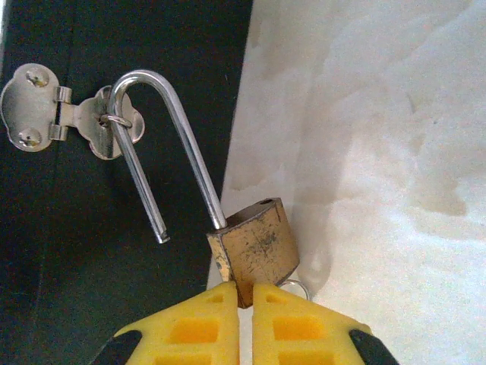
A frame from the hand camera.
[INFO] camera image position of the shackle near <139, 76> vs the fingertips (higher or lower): higher
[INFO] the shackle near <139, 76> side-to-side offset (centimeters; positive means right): -3
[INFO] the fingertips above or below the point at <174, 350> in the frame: above
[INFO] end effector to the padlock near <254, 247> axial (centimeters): 1
